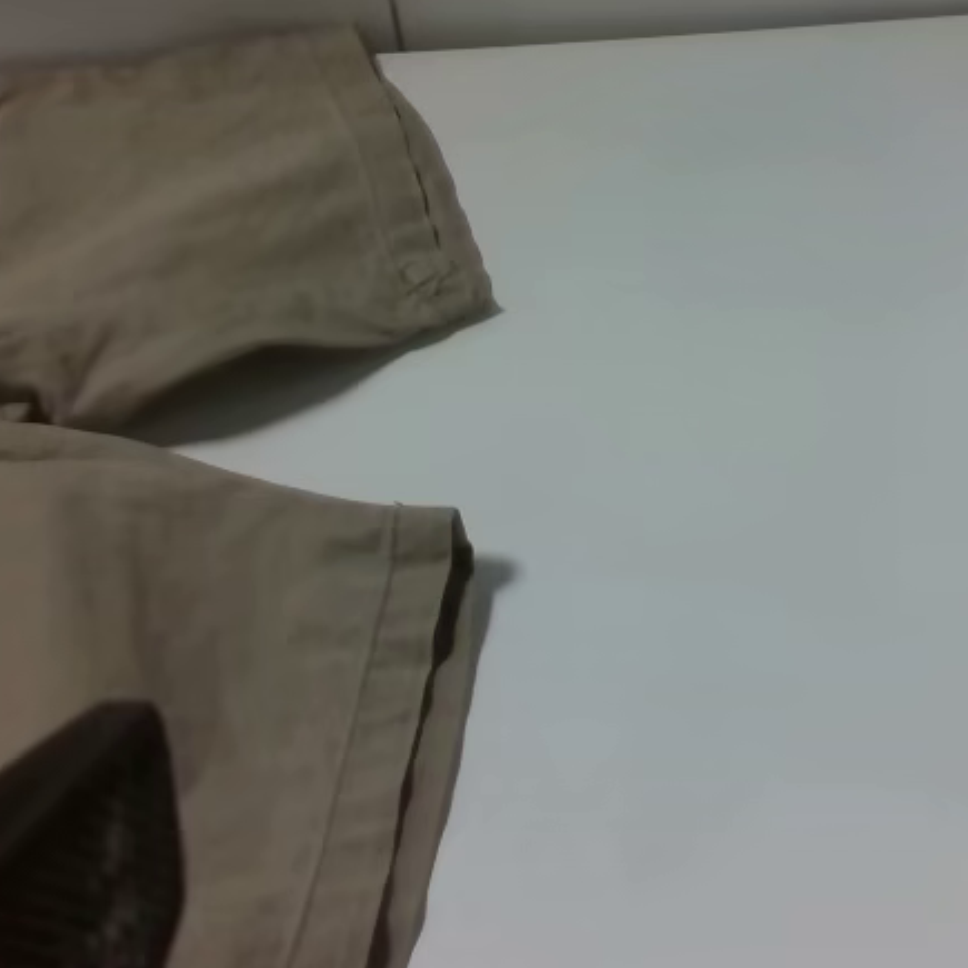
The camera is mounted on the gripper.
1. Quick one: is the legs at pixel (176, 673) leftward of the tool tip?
yes
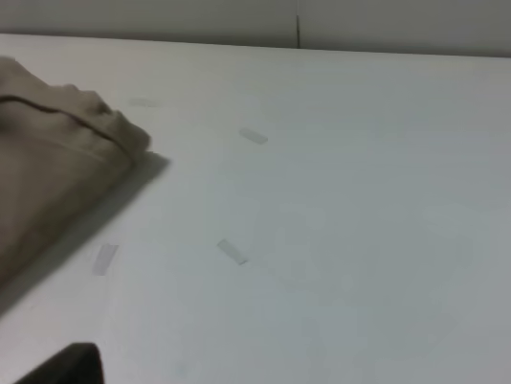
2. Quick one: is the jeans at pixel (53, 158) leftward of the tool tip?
yes
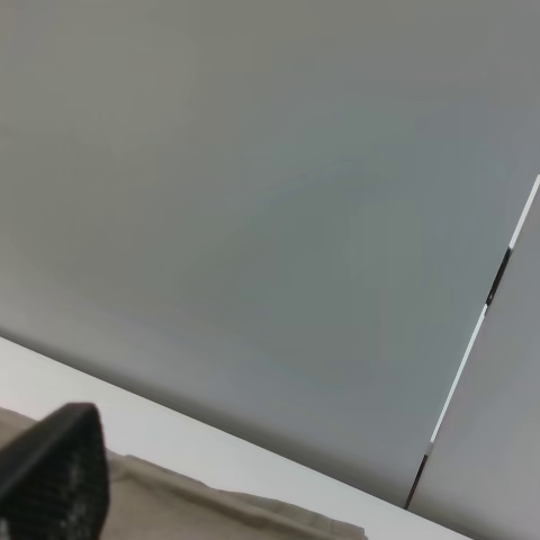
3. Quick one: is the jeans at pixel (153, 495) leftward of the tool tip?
yes
